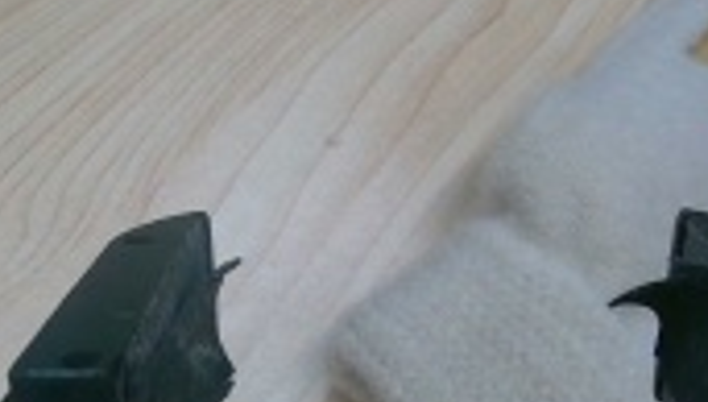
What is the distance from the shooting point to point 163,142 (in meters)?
0.23

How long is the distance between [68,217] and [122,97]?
0.04 meters

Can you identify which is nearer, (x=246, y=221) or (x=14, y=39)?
(x=246, y=221)

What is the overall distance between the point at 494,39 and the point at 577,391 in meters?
0.12

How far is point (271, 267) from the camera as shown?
212mm

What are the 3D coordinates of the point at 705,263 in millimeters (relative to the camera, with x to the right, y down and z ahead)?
(38, 7, 97)

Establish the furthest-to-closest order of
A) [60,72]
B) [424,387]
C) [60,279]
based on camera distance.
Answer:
1. [60,72]
2. [60,279]
3. [424,387]

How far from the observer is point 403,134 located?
24.0 centimetres

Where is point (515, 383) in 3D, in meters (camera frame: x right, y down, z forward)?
(0.032, 0.036, 0.175)

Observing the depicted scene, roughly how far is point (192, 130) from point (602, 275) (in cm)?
11.2

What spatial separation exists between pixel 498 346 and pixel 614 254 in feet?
0.10

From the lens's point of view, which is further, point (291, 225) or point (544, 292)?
point (291, 225)

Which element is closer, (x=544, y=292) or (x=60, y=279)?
(x=544, y=292)

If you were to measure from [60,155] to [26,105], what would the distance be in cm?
2.0

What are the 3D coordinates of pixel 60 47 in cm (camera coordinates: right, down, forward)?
(-8.0, -4.1, 25.5)

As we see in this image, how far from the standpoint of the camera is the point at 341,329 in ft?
0.61

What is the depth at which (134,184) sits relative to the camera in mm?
226

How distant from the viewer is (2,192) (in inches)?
8.75

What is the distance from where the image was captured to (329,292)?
209 millimetres

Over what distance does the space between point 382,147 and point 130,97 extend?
6.8 centimetres

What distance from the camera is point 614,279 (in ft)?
0.61

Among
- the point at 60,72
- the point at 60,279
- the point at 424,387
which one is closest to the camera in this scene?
the point at 424,387

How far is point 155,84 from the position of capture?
24.7 cm
